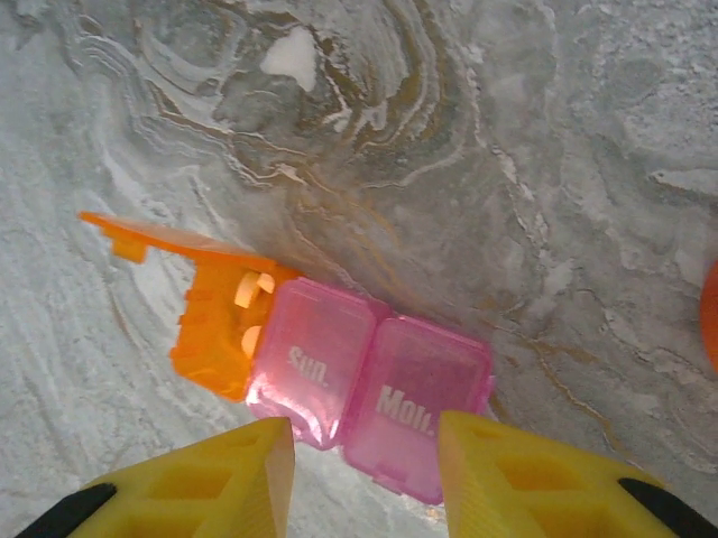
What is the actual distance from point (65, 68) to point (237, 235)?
110 millimetres

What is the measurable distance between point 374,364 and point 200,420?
78 millimetres

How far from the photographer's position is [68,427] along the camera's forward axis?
0.172m

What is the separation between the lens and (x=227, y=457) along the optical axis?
2.85 inches

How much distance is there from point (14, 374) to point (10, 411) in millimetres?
16

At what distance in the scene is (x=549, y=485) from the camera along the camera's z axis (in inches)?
2.83

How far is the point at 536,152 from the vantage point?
0.379 ft

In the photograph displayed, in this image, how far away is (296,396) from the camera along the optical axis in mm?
113

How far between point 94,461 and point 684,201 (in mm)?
211

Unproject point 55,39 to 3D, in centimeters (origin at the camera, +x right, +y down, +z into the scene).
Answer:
(-12.5, -9.4, 17.8)

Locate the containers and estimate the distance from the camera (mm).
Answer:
[370,371], 108 mm

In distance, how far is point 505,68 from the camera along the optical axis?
0.118 m

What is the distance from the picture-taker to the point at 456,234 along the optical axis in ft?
0.401

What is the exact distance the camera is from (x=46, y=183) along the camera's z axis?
17.9 cm

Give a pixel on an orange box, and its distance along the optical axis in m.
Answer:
(214,325), 0.132 m

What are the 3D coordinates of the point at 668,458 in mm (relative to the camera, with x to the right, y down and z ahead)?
(74, 46, 104)

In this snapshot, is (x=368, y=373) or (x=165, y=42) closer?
(x=368, y=373)

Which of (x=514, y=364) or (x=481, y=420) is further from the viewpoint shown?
(x=514, y=364)

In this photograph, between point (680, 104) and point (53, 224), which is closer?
point (680, 104)
